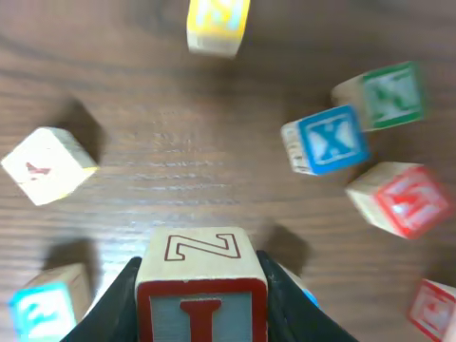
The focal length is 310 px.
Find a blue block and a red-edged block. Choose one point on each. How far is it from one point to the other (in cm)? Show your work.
Blue block: pixel (333, 142), depth: about 15.9 cm
Red-edged block: pixel (399, 198), depth: about 16.1 cm
Gap across the image: about 4.6 cm
Depth gap = 16.1 - 15.9 = 0.2 cm
Straight-line distance = sqrt(gap across the image^2 + depth gap^2) = sqrt(4.6^2 + 0.2^2) = 4.6 cm
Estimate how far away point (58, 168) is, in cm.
16.2
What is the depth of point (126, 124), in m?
0.19
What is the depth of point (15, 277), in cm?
19.8
